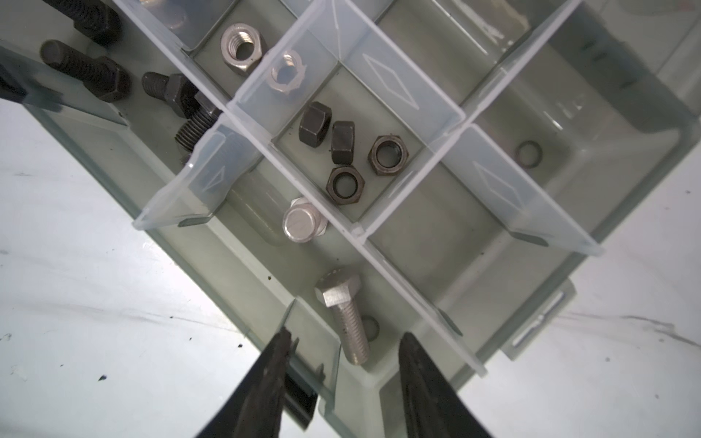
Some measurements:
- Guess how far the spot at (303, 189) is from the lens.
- 10 centimeters
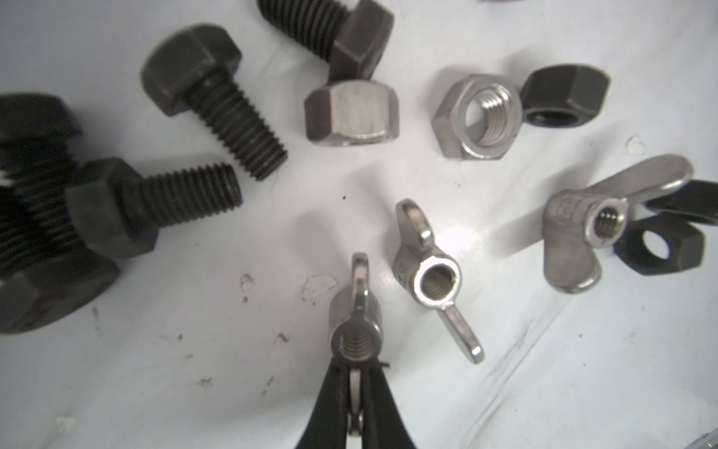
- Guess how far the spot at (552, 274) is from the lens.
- 9 centimeters
